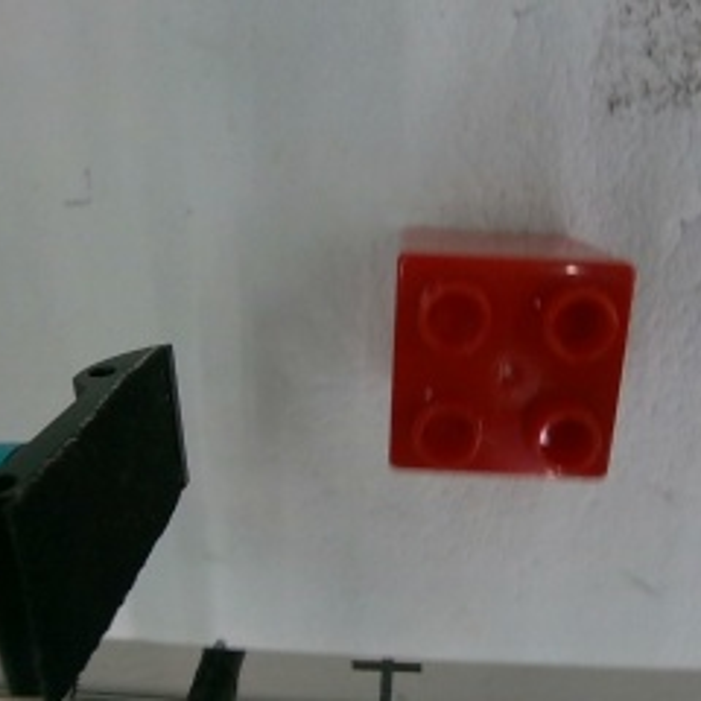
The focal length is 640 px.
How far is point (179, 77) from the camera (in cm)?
11.7
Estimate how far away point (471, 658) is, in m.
0.151
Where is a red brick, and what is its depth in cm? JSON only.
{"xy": [512, 351], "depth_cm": 8.5}
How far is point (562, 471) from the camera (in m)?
0.088
